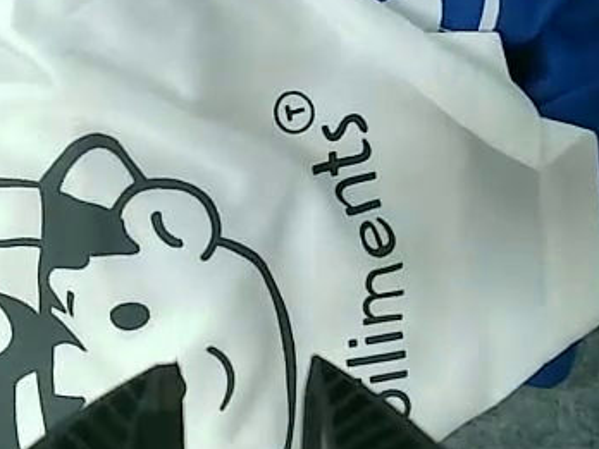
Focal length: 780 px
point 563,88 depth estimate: 247 millimeters.
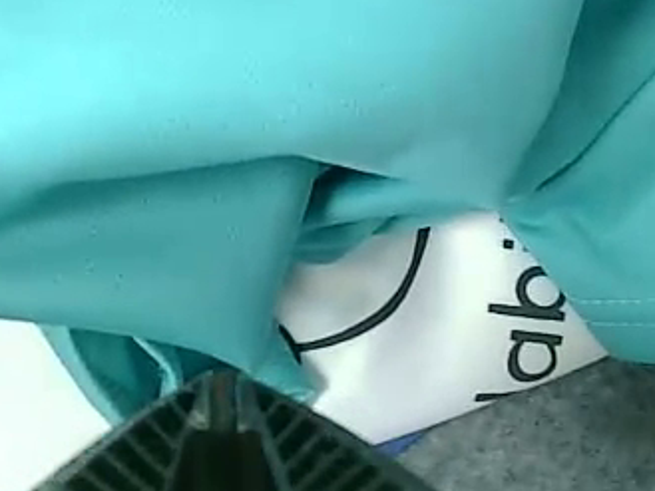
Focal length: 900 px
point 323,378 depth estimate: 216 millimeters.
